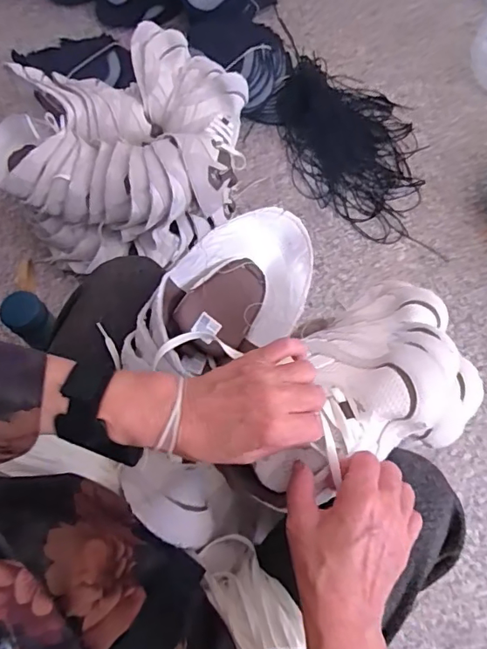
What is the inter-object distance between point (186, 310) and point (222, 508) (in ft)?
0.698

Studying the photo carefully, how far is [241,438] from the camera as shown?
1.164 feet

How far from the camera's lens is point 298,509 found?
0.372m

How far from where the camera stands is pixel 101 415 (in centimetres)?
34.9

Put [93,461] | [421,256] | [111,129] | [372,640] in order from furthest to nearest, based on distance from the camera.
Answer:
1. [421,256]
2. [111,129]
3. [93,461]
4. [372,640]

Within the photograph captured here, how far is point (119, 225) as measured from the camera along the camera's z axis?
0.912 metres

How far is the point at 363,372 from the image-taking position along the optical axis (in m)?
0.439

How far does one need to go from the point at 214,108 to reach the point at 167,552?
0.755 m

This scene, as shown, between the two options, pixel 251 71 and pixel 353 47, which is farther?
pixel 353 47

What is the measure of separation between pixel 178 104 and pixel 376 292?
55.9 cm

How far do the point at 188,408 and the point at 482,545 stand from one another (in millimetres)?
744

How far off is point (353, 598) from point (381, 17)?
1415 millimetres

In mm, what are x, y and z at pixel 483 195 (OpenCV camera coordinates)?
(539, -290, 1131)

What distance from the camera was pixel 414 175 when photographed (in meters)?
1.142

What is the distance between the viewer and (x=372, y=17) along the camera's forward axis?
1.312 meters

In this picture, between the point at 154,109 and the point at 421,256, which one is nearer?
the point at 154,109

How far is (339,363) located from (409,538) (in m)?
0.151

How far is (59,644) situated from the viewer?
28.9cm

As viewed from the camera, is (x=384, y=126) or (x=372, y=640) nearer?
(x=372, y=640)

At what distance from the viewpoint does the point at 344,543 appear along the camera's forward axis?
0.336m

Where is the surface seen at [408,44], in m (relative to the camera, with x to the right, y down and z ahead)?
(0.420, -0.710, 1.276)

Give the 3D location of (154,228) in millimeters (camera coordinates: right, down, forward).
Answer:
(-157, -171, 890)

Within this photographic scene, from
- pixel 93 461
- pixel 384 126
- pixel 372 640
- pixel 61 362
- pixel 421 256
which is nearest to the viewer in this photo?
pixel 372 640
